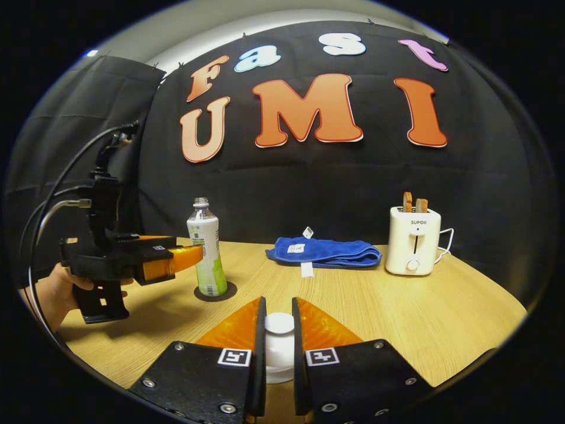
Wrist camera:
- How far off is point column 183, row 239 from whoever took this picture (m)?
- Somewhere near 0.777 m.
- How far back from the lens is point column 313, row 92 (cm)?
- 52.1 cm.
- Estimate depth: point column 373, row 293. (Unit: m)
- About 0.302 m.
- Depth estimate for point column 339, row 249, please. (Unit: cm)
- About 49.7 cm.
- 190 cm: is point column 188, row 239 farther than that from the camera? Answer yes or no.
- no
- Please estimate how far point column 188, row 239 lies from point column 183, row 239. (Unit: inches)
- Just about 1.0 in.
